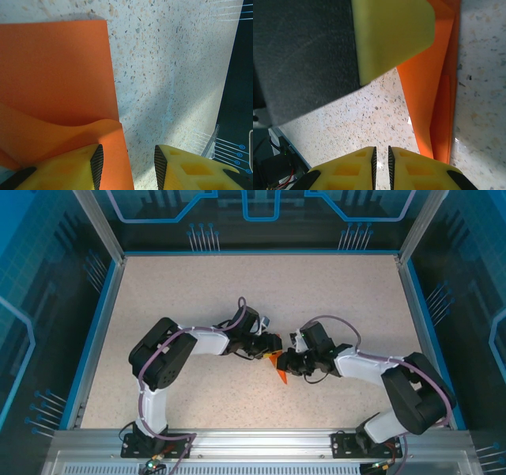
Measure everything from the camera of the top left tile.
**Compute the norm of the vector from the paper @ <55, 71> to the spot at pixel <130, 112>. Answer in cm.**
6.7 centimeters

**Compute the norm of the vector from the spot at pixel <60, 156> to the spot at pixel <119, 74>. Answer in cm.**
5.6 centimeters

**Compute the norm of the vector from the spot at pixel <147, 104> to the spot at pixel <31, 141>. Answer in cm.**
9.4 centimeters

